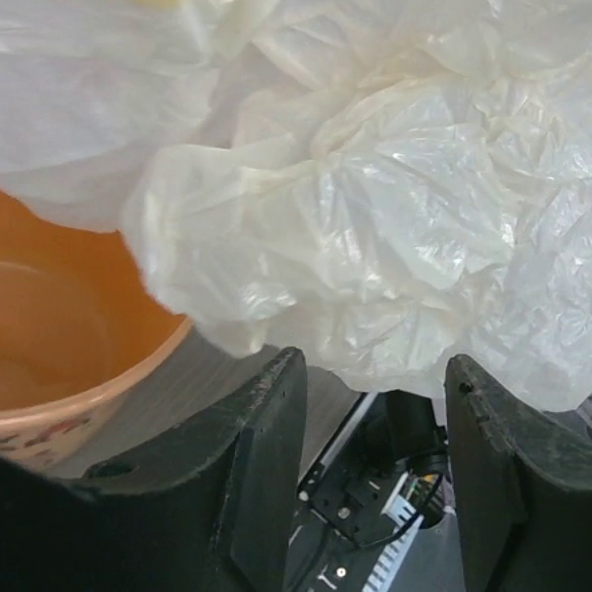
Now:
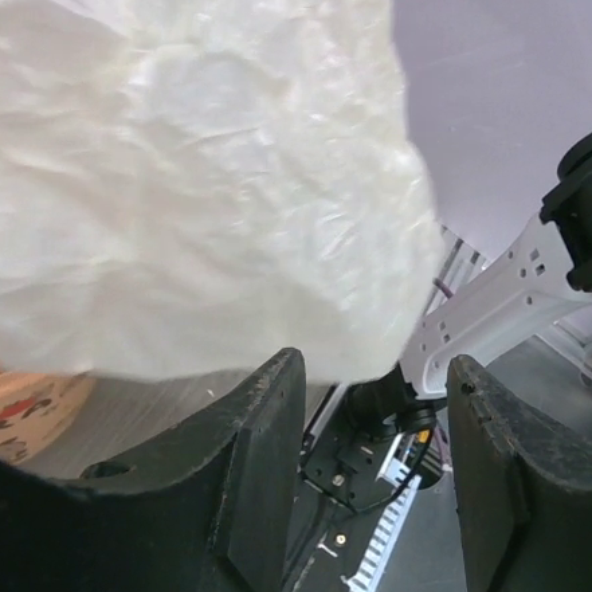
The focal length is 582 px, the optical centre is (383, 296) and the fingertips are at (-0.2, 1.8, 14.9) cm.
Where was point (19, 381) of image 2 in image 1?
[75, 406]
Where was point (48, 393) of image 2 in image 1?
[91, 413]
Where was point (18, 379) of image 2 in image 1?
[76, 403]
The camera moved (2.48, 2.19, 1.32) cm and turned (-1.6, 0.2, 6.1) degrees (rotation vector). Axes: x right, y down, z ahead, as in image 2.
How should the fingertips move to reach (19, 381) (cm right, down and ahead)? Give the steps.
In image 1: (75, 406)
Lens distortion: small
Corrected for the turn = (75, 406) rotated by (1.6, -0.2, -6.1) degrees = (87, 421)
Parallax in x = 87 - 19 = 68 px
Pixels from centre = 87 - 383 = -296 px
Depth = (focal length * move right - pixels from centre * move ahead) / parallax = (582 * 2.48 - (-296) * 1.32) / 68 = (1443.36 - (-390.72)) / 68 = 1834.08 / 68 = 27.0 cm
Right of the camera ≈ -17.1 cm
Down from the camera ≈ 4.0 cm
From the fingertips = (right, down, depth) - fingertips = (-17.1, 4.0, 27.0) - (-0.2, 1.8, 14.9) = (-16.9, 2.2, 12.1) cm
Would closing now pinch that exact spot? no
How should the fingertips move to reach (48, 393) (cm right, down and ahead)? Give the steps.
In image 1: (91, 413)
Lens distortion: small
Corrected for the turn = (91, 413) rotated by (1.6, -0.2, -6.1) degrees = (103, 427)
Parallax in x = 103 - 48 = 55 px
Pixels from centre = 103 - 383 = -280 px
Depth = (focal length * move right - pixels from centre * move ahead) / parallax = (582 * 2.48 - (-280) * 1.32) / 55 = (1443.36 - (-369.6)) / 55 = 1812.96 / 55 = 33.0 cm
Right of the camera ≈ -19.2 cm
Down from the camera ≈ 5.6 cm
From the fingertips = (right, down, depth) - fingertips = (-19.2, 5.6, 33.0) - (-0.2, 1.8, 14.9) = (-19.0, 3.8, 18.1) cm
Would closing now pinch that exact spot? no
